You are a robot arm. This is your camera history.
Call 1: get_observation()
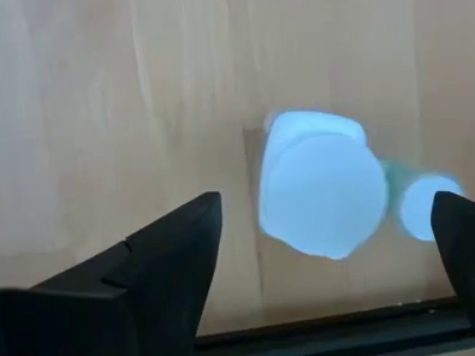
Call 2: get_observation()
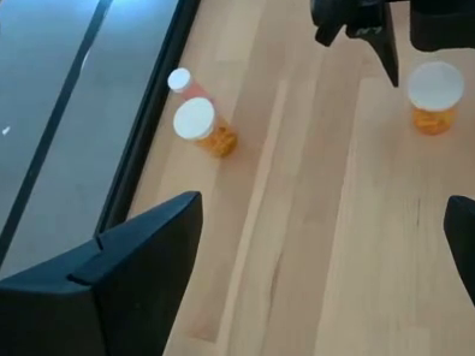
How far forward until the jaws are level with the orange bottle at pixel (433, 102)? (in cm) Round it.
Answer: To be level with the orange bottle at pixel (433, 102), the gripper must still advance 22 cm.
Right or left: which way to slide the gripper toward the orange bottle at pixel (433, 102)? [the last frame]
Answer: The side of the gripper that the orange bottle at pixel (433, 102) is on is the right.
